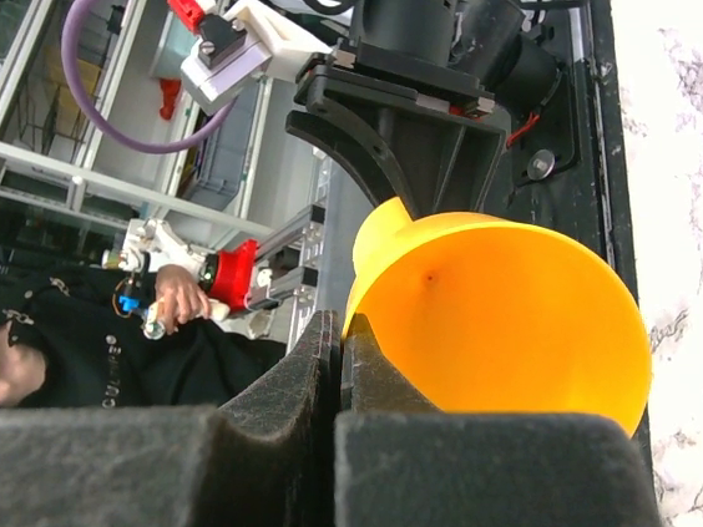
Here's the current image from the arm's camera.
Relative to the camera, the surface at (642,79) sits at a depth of 390 millimeters.
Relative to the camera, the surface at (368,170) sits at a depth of 288 millimeters.
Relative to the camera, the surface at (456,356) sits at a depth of 178 millimeters.
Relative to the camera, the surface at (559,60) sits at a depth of 466 millimeters.
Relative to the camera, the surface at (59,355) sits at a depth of 935 millimeters.
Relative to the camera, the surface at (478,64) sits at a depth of 400 millimeters.
